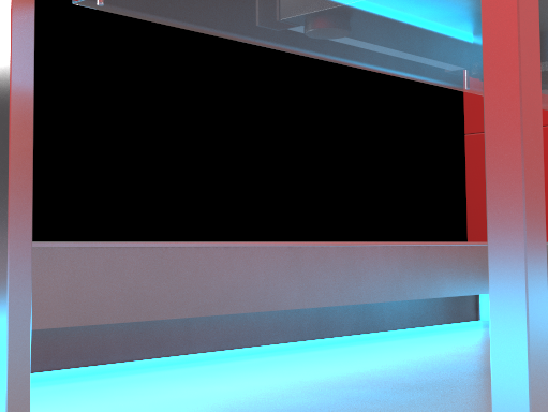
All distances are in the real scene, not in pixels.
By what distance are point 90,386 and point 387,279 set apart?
0.97 metres

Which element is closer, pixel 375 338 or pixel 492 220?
pixel 492 220

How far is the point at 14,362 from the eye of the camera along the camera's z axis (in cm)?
88

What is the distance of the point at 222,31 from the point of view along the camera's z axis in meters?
1.07

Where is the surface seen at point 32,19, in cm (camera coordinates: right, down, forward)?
(-23, -18, 91)

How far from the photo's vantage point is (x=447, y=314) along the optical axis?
2.98 m

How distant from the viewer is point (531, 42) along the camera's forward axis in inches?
21.0

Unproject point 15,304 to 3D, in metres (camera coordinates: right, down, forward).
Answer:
(-0.23, 0.09, 0.88)

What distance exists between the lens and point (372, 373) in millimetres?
1775

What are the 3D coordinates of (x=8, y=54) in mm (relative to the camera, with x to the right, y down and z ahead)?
(-245, -140, 894)

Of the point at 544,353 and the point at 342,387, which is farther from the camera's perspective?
the point at 342,387

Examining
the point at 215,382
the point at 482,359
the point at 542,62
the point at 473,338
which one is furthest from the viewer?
the point at 473,338

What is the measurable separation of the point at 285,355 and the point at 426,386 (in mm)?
593

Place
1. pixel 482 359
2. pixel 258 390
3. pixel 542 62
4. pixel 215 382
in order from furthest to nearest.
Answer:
pixel 482 359 → pixel 215 382 → pixel 258 390 → pixel 542 62

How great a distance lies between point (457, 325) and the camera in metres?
2.90

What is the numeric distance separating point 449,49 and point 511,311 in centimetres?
70

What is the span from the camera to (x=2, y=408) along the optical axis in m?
0.88

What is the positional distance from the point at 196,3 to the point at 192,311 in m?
1.09

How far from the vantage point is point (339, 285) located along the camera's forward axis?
7.54 ft

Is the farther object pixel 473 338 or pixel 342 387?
pixel 473 338

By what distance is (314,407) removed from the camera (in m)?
1.40

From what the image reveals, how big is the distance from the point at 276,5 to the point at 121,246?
0.96 m

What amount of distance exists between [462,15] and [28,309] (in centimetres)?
53
